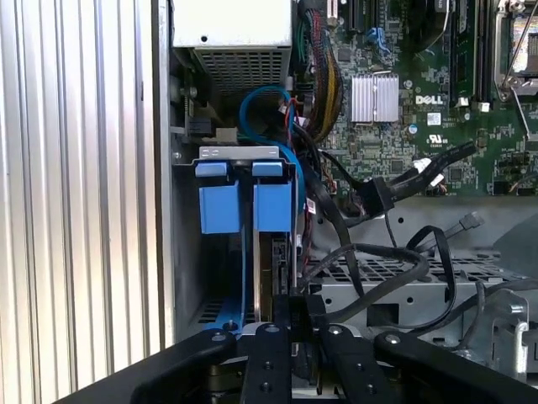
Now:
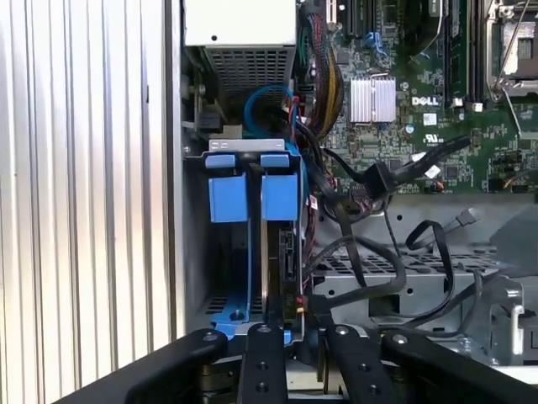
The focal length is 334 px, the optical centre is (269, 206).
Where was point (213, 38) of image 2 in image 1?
[203, 39]
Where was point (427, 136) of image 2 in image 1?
[431, 137]
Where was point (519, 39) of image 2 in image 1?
[530, 35]
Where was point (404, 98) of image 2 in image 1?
[408, 96]
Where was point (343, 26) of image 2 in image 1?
[345, 21]
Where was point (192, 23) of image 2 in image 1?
[180, 24]
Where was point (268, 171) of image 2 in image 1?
[261, 179]
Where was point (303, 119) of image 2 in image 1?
[301, 120]
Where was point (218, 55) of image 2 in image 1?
[209, 56]
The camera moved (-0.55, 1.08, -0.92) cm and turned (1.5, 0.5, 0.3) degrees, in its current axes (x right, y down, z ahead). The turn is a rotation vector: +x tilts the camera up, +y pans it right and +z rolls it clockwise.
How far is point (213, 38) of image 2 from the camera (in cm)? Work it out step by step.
In image 1: (203, 39)
Lens distortion: small
Without the rotation = (203, 39) rotated by (-1.5, -0.5, -0.3) degrees = (200, 50)
Parallax in x = 200 - 213 = -13 px
Pixels from centre = 200 - 269 = -69 px
Depth = (focal length * move right - pixels from centre * move ahead) / parallax = (334 * (-0.55) - (-69) * (-0.92)) / (-13) = (-183.7 - 63.48) / (-13) = -247.18 / (-13) = 19.0 cm
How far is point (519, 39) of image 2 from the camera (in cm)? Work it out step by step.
In image 1: (530, 35)
Lens distortion: small
Without the rotation = (530, 35) rotated by (-1.5, -0.5, -0.3) degrees = (521, 46)
Parallax in y = 46 - 39 = 7 px, too small to triangulate
Depth ≈ 32.3 cm
